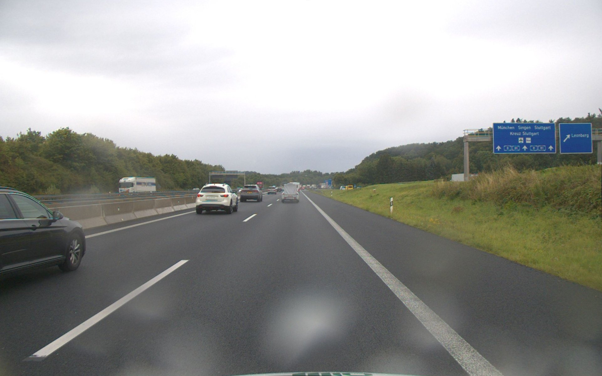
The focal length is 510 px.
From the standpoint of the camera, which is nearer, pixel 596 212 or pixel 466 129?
pixel 596 212

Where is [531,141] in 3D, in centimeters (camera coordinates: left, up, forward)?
(-3092, 564, 6943)

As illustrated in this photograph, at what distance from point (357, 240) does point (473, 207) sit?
42.7 ft

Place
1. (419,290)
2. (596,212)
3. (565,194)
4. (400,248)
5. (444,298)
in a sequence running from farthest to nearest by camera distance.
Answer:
(565,194) > (596,212) > (400,248) > (419,290) > (444,298)

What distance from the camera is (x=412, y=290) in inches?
298

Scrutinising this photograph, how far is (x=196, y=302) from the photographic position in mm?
6798

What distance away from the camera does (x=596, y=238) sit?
527 inches

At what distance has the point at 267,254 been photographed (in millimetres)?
11539

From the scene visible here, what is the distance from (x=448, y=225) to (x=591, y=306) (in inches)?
561

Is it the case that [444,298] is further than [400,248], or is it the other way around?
[400,248]

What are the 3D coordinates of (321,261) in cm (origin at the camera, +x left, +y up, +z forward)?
(-31, -151, 1043)

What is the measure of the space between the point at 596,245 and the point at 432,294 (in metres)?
7.38

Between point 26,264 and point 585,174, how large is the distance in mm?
18352

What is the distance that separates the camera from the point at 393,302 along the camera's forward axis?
6.75 m

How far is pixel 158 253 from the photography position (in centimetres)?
1167

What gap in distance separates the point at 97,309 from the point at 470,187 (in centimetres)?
2563

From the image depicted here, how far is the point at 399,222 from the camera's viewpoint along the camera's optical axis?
22299mm

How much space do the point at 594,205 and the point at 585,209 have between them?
0.43 meters

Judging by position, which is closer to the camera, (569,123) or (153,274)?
(153,274)

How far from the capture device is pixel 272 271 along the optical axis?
9210 mm

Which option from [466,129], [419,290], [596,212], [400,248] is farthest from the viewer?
[466,129]

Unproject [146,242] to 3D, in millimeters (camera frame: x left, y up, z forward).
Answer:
(4312, -1478, 13714)

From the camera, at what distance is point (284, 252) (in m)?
12.0
